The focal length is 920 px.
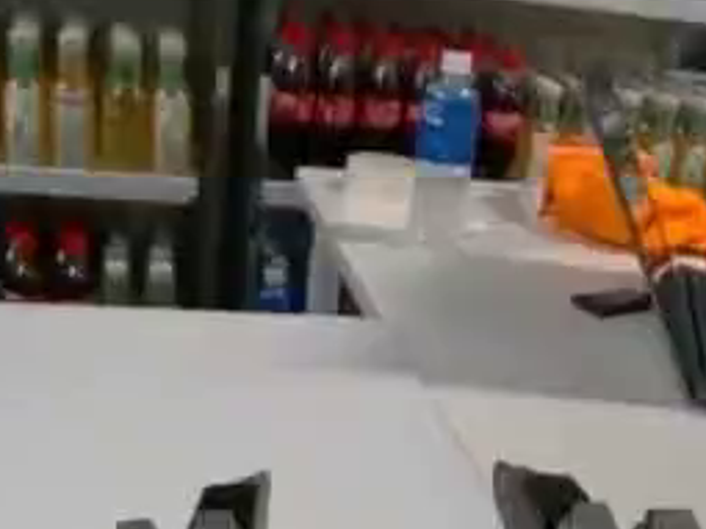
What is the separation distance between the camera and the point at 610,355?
29.79 inches

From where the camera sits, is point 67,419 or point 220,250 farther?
point 220,250

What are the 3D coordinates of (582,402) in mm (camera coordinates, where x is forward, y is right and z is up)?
(656, 166, -100)

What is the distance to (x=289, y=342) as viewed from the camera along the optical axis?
701mm

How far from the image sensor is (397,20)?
1.68 metres

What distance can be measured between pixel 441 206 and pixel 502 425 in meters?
0.42

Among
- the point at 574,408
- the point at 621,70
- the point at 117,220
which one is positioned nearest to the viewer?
the point at 574,408

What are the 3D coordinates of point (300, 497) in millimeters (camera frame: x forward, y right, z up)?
(494, -28, -126)

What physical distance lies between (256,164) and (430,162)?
0.44m

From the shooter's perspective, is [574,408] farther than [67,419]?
Yes

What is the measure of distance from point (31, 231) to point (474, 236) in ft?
2.52

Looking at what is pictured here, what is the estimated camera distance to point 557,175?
113.6 centimetres

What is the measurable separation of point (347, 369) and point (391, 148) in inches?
35.07

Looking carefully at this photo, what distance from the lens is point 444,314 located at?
0.81m

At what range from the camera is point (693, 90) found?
1.69m

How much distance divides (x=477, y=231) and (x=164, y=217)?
27.45 inches

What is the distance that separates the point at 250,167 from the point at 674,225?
601 millimetres

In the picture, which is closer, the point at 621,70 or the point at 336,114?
the point at 336,114

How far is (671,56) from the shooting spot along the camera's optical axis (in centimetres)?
185.4

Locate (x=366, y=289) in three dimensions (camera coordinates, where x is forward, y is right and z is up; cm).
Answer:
(85.0, 1.3, -2.4)

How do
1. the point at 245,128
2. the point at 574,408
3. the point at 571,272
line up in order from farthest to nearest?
the point at 245,128 > the point at 571,272 > the point at 574,408

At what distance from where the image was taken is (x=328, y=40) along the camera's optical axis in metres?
1.47

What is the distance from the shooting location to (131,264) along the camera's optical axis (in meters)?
1.51
